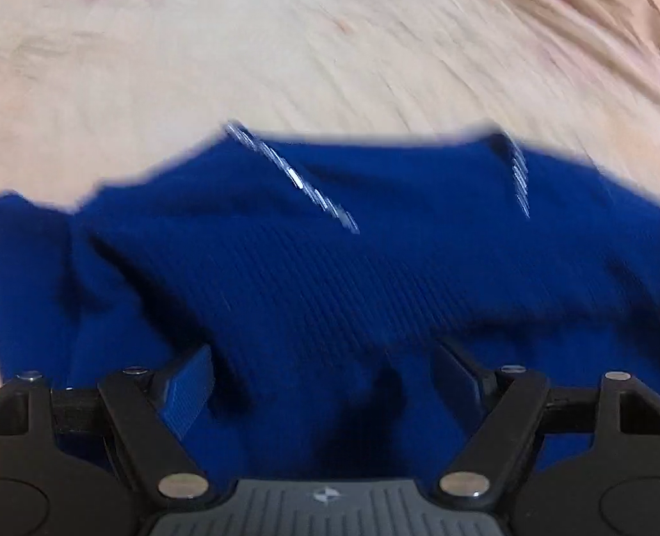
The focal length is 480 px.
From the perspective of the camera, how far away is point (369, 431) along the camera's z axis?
15.3cm

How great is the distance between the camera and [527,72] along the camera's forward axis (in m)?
0.41

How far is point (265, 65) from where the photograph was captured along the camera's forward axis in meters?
0.31

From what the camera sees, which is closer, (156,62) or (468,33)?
(156,62)

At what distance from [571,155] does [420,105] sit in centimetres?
13.1

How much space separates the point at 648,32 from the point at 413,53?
49.8cm

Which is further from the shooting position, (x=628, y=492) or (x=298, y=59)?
(x=298, y=59)

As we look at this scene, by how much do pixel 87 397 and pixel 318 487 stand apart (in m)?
0.06

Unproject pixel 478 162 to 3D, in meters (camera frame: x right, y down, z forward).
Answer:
(0.097, -0.067, 0.297)

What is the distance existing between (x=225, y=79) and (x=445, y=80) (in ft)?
0.57

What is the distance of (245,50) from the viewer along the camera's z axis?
12.25 inches

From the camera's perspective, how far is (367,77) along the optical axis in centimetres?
32.7

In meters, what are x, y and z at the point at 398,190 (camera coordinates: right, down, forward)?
(0.038, -0.042, 0.260)

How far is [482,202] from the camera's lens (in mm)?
276

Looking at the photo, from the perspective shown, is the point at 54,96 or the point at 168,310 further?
the point at 54,96

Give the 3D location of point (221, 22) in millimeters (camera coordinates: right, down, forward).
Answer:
(-83, -187, 328)

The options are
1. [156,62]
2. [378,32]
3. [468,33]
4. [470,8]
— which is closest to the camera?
[156,62]

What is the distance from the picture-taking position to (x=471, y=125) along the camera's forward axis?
326mm

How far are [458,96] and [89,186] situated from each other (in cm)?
27.0

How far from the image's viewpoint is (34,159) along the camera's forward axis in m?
0.21

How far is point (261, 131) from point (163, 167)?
6.5cm

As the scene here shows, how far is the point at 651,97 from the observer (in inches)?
17.97

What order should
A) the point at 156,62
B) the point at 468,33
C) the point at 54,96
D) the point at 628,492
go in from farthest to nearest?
the point at 468,33 > the point at 156,62 > the point at 54,96 > the point at 628,492
